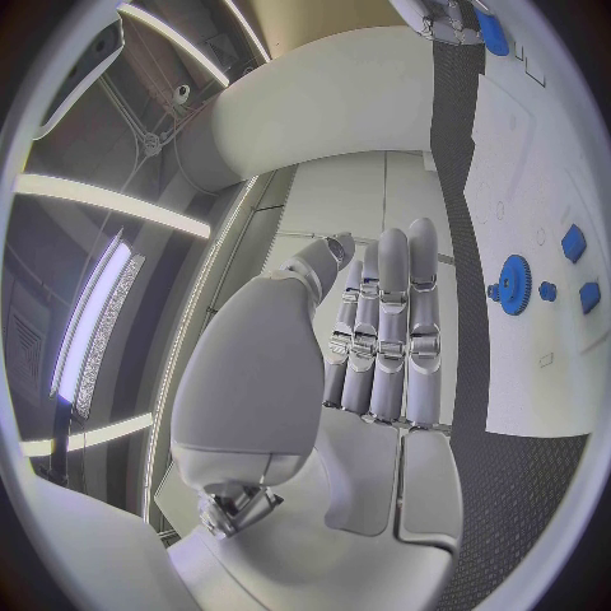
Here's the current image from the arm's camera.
The point at column 227, row 220 vs the point at column 406, row 166: how much deeper into the scene is the first (m)? Digits only. 0.41
How far into the scene is the point at column 172, row 362, counting from the camera (m)? Digits only. 1.31
Estimate how far from the lens the point at column 191, row 204 is. [m] Digits only. 1.62
Depth of the point at column 190, row 166 from the viewer (m)? Digits only. 1.44
Estimate depth: the point at column 180, row 350. [m] Digits only. 1.41
Estimate how far from the lens the point at column 329, row 172 is. [m] Digits only. 1.48
Distance, the point at column 191, row 204 to the point at column 227, row 220 (m)? Digits only. 0.54
Say how far the point at column 406, row 166 is from the point at column 180, row 350. [m] Digits only. 2.58
